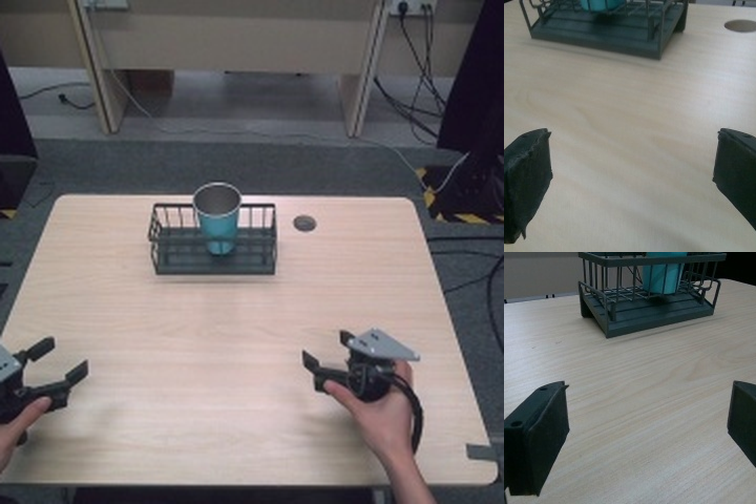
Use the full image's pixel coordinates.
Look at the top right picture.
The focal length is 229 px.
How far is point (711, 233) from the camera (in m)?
0.14
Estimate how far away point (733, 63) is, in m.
0.28
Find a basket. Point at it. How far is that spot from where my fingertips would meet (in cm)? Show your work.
Where the fingertips would meet: at (629, 139), depth ≈ 11.2 cm
Basket: at (605, 31), depth ≈ 33.8 cm
Forward = object depth − fingertip depth = 33.8 − 11.2 = 22.6 cm
Right of the fingertips ≈ -1.8 cm
Down from the fingertips ≈ -14.6 cm
Distance = √(forward² + right² + down²) = √(22.6² + (-1.8)² + (-14.6)²) = 27.0 cm
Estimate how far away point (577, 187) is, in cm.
17.4
